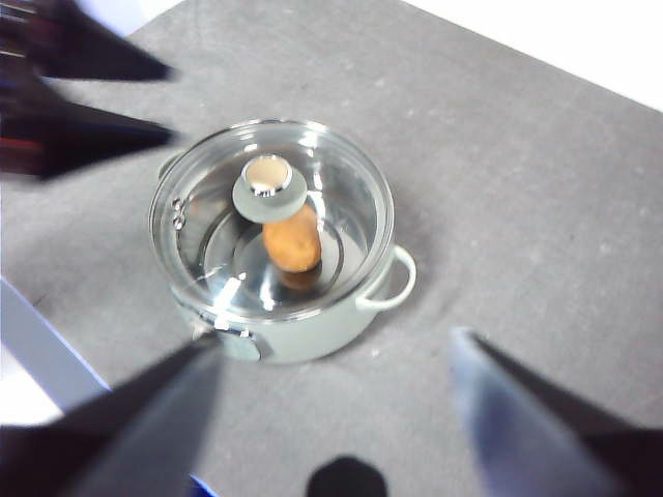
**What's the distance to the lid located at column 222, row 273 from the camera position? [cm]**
Its depth is about 54.6 cm.

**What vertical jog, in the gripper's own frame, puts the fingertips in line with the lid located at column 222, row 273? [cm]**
Move the gripper 15.4 cm down.

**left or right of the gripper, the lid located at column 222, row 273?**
Looks like left.

